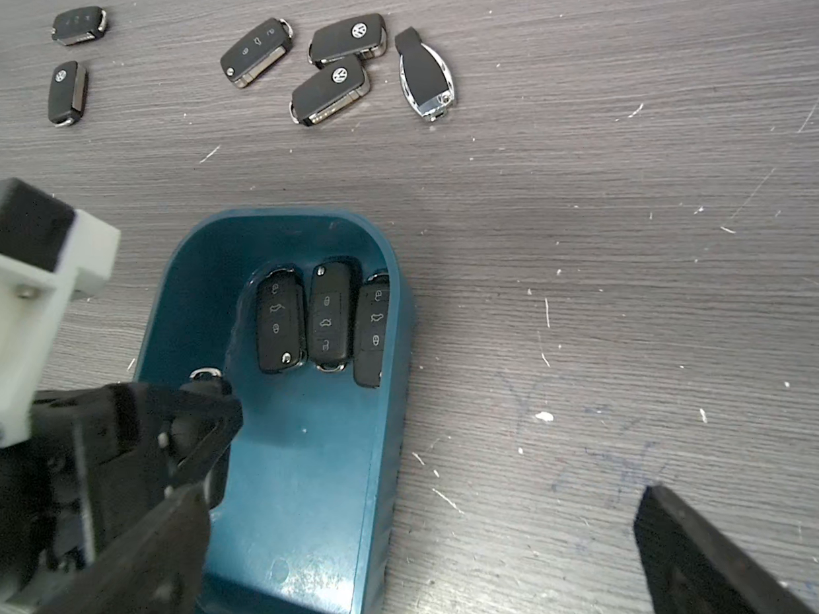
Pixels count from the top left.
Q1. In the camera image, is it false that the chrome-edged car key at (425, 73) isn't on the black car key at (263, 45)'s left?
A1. no

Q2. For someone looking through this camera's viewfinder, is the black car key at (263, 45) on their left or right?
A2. left

